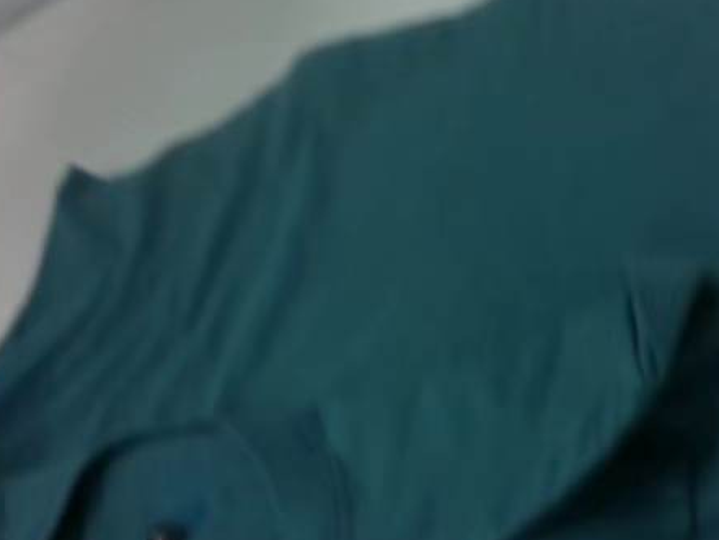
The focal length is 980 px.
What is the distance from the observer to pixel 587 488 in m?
0.307

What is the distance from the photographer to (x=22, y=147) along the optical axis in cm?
88.0

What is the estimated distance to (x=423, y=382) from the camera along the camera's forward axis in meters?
0.391

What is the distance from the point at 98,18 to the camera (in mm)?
983

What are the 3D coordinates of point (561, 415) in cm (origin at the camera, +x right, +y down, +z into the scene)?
(6.9, 5.0, 33.3)

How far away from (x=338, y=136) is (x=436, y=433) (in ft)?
0.777

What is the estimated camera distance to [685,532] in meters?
0.280

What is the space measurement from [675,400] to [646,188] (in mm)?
111

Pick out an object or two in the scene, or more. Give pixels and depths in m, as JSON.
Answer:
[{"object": "shirt", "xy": [471, 296], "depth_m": 0.406}]

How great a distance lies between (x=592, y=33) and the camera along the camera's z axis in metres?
0.472

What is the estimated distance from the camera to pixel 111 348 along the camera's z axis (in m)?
0.561

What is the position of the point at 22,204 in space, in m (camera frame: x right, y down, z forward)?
(-0.260, -0.050, 0.793)

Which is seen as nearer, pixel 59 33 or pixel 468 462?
pixel 468 462

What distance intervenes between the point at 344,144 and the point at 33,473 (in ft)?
0.781

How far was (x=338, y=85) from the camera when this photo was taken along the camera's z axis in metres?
0.593

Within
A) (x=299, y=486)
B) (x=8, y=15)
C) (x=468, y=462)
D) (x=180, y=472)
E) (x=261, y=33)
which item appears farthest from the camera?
(x=8, y=15)

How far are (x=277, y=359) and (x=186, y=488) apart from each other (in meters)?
0.069
